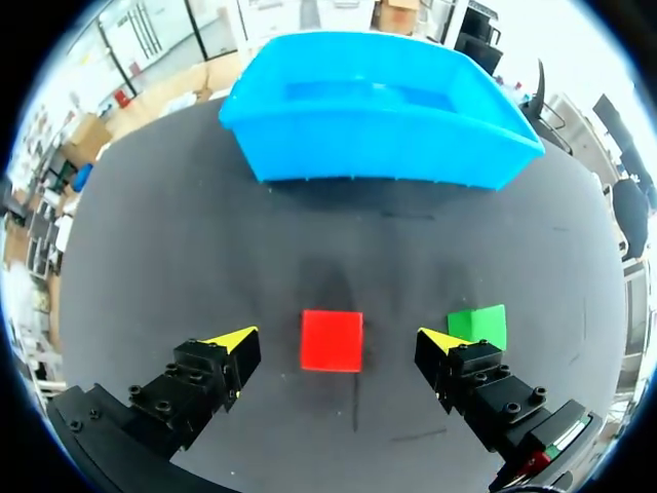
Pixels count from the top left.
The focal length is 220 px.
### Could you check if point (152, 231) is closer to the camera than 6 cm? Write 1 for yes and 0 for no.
0

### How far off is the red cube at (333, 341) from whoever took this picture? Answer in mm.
The range from the camera to the red cube at (333, 341) is 99 mm.

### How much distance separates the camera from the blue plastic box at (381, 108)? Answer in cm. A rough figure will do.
The blue plastic box at (381, 108) sits 9 cm from the camera.

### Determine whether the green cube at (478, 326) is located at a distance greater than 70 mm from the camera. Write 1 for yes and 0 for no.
1

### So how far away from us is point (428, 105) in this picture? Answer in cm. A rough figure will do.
The distance from the camera to point (428, 105) is 19 cm.

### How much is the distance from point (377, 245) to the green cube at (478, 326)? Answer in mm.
Straight-line distance, point (377, 245) to the green cube at (478, 326): 84 mm.

